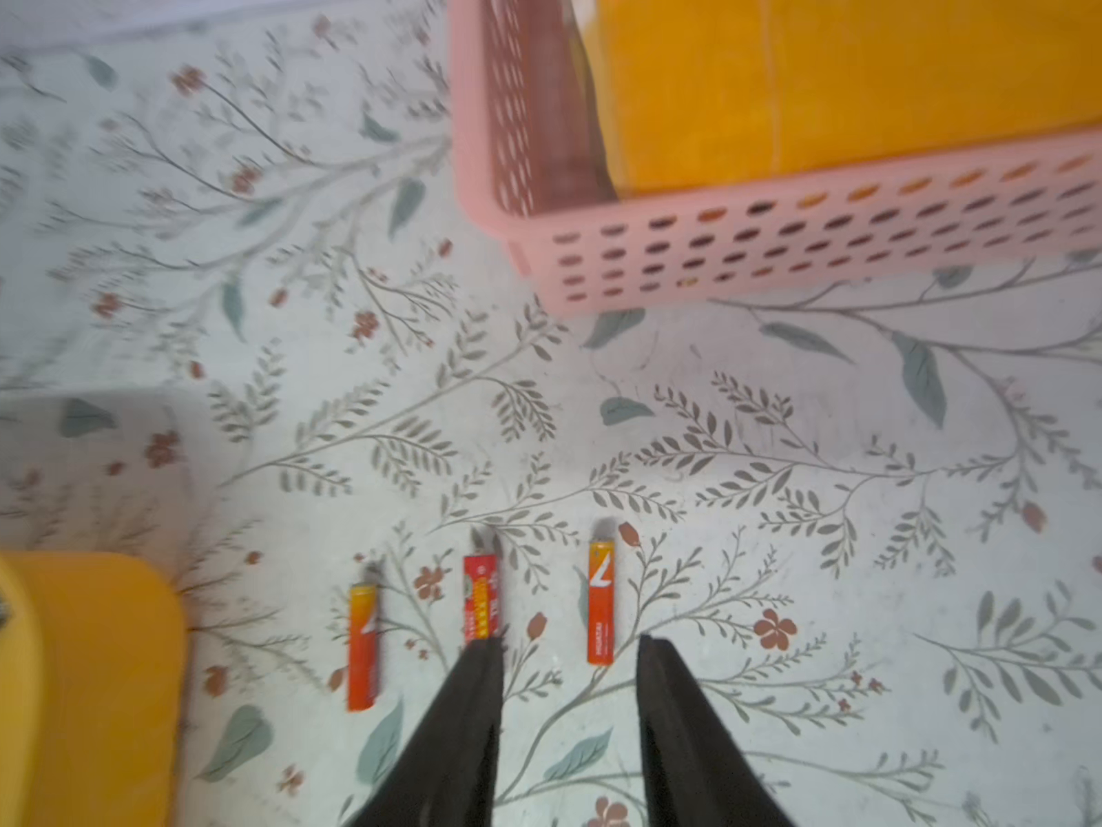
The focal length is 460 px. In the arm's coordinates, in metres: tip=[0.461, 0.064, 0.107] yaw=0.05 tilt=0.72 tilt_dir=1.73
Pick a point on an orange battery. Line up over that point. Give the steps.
Orange battery: at (603, 546)
Spot straight below the gripper: (591, 604)
Gap right in the picture: about 0.005 m
Gap up in the picture: about 0.021 m
Picture right, in the arm's axes = (cos(yaw), sin(yaw)) = (cos(0.05), sin(0.05)) = (0.999, 0.050)
Picture up, in the arm's axes = (-sin(yaw), cos(yaw)) = (-0.050, 0.999)
Move = gap right * picture right + gap up * picture up = 0.005 * (0.999, 0.050) + 0.021 * (-0.050, 0.999) = (0.004, 0.021) m
Target = tip + move = (0.461, 0.064) + (0.004, 0.021) = (0.465, 0.085) m
Distance to move = sqrt(0.004^2 + 0.021^2) = 0.021 m
Lined up before moving (within 0.02 m)? 0.021 >= 0.02, so no
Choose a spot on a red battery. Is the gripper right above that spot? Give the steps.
Red battery: at (479, 566)
Spot straight below the gripper: (591, 604)
Gap right in the picture: about -0.044 m
Gap up in the picture: about 0.013 m
Picture right, in the arm's axes = (cos(yaw), sin(yaw)) = (cos(0.05), sin(0.05)) = (0.999, 0.050)
Picture up, in the arm's axes = (-sin(yaw), cos(yaw)) = (-0.050, 0.999)
Move = gap right * picture right + gap up * picture up = -0.044 * (0.999, 0.050) + 0.013 * (-0.050, 0.999) = (-0.045, 0.011) m
Target = tip + move = (0.461, 0.064) + (-0.045, 0.011) = (0.416, 0.075) m
Distance to move = sqrt((-0.045)^2 + 0.011^2) = 0.046 m
Lined up (within 0.02 m)? 0.046 >= 0.02, so no
